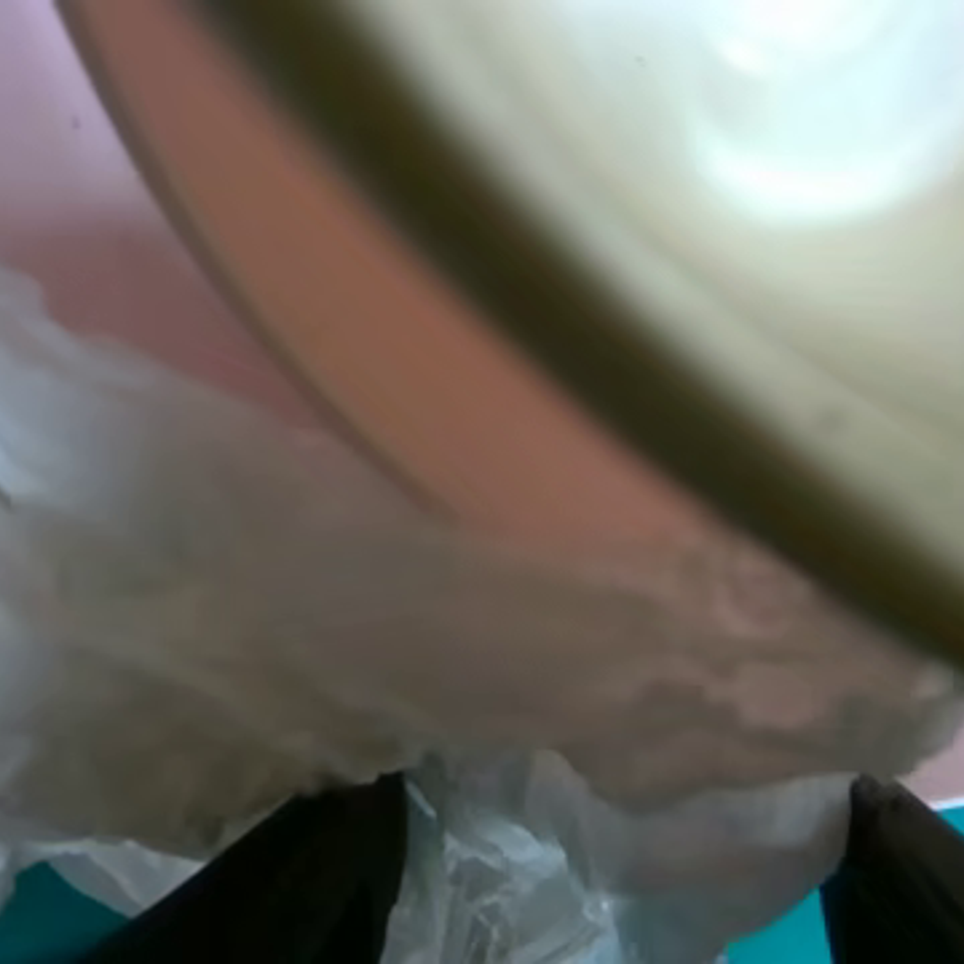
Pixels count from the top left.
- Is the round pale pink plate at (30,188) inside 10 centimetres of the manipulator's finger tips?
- yep
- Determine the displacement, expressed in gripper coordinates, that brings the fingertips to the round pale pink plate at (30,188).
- 5.0 centimetres left, 6.2 centimetres up, 0.8 centimetres forward
